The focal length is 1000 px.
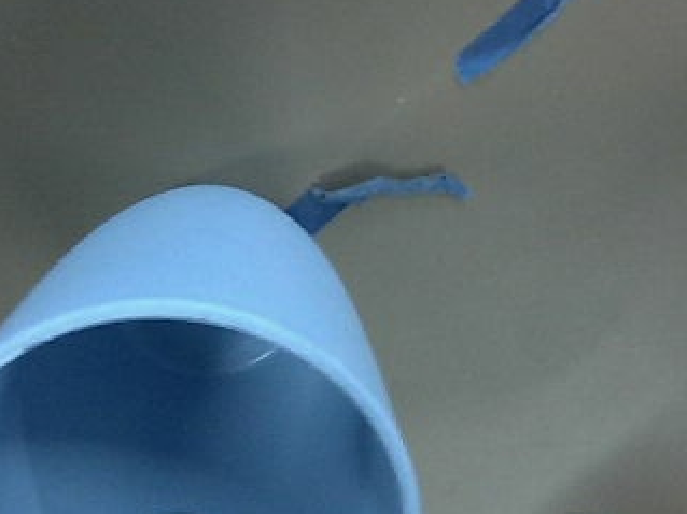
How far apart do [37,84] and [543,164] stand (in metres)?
0.134

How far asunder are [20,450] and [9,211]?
8.6cm

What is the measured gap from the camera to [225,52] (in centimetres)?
25.5

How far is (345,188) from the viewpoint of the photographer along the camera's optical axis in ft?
0.872

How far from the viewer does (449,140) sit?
0.857 feet

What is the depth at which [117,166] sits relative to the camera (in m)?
0.263

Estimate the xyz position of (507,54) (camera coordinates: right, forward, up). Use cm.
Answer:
(4.2, 25.5, 5.2)

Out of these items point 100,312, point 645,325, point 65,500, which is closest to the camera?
point 100,312

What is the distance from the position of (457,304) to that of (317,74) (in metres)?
0.074

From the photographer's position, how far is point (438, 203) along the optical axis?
26.6cm

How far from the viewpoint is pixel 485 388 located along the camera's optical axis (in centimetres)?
28.5

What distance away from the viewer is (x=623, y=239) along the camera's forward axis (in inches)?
10.63

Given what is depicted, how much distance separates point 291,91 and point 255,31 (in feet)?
0.060

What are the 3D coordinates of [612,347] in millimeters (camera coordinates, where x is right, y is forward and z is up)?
(74, 281, -25)

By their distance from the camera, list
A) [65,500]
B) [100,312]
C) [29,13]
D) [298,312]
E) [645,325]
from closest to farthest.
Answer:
[100,312] → [298,312] → [65,500] → [29,13] → [645,325]

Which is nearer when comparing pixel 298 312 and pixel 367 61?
pixel 298 312

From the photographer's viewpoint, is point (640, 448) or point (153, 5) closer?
point (153, 5)

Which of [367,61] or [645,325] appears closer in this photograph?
[367,61]

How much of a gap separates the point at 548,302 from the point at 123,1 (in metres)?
0.139

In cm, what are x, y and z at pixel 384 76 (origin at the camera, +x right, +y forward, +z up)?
(1.1, 25.8, 4.7)

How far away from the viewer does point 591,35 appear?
0.830 feet

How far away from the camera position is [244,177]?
0.266m
